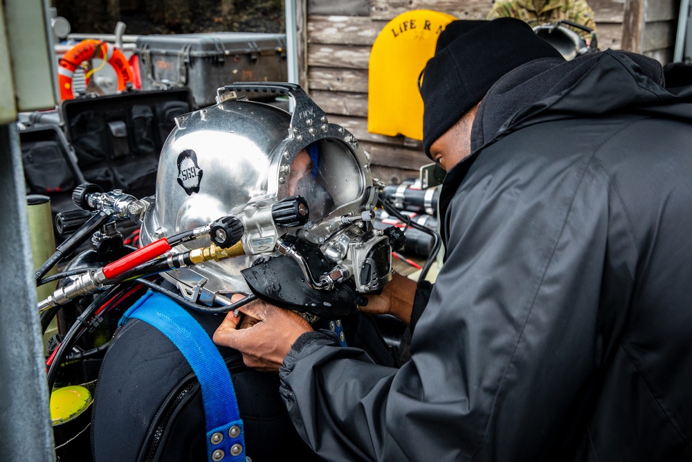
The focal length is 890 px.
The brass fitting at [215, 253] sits 1.38m from the camera.
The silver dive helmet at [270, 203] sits 1.38m from the camera.
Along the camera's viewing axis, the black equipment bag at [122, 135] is 3.04m out.
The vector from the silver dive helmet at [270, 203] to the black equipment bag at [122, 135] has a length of 1.80m.
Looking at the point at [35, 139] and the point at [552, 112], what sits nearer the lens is the point at [552, 112].
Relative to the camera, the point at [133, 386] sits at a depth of 1.34m.
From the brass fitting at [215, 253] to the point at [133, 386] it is 0.23m.
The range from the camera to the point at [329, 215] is 1.46m.
